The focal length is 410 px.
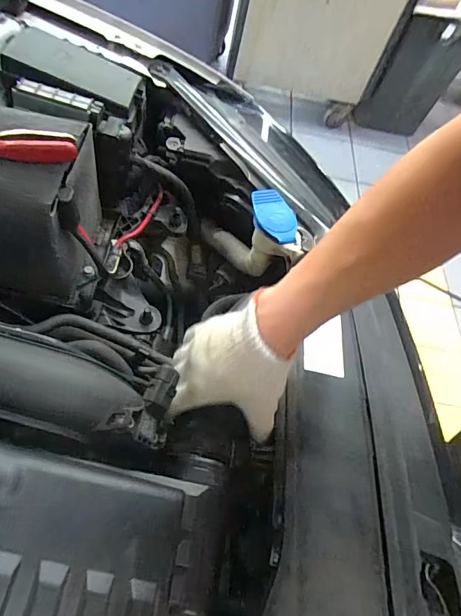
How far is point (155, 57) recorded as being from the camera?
2.276 feet

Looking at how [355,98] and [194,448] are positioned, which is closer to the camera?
[194,448]

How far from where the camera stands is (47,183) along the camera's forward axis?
45.1cm

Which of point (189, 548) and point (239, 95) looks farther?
point (239, 95)

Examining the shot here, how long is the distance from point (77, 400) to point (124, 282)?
29.8 cm

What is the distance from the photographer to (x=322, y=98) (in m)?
2.134

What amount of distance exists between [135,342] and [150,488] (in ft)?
0.745

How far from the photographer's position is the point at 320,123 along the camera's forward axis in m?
2.227

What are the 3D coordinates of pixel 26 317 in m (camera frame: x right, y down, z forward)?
(-0.284, 0.012, 0.551)

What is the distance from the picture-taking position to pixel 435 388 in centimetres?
142.6

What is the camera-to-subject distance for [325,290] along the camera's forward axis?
0.367m

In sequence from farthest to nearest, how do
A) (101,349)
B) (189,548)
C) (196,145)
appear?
(196,145), (101,349), (189,548)

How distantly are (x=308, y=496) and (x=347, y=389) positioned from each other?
0.122 m

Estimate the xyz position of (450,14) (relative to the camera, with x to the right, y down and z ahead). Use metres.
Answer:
(0.832, -1.117, 1.628)

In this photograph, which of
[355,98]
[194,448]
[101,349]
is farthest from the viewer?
[355,98]

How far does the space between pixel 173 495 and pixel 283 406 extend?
13.8 centimetres

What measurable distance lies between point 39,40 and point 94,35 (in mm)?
99

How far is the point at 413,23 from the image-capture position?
160.0 centimetres

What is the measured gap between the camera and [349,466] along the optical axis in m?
0.432

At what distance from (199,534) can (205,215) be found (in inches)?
19.83

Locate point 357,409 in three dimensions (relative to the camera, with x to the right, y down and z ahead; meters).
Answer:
(0.134, 0.107, 0.466)

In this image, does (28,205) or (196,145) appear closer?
(28,205)

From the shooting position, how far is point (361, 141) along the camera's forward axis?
80.26 inches
